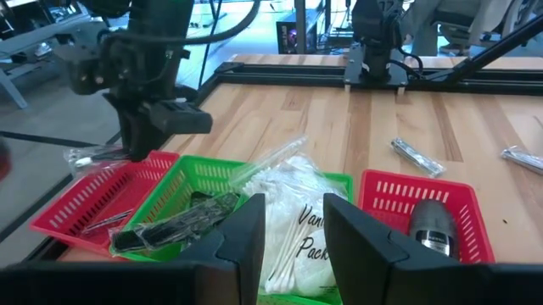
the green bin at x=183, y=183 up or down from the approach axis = down
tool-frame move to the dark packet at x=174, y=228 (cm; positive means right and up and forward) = [-12.0, -12.4, 16.0]
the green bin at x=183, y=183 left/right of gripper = left
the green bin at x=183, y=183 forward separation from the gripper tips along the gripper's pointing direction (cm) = 24.4
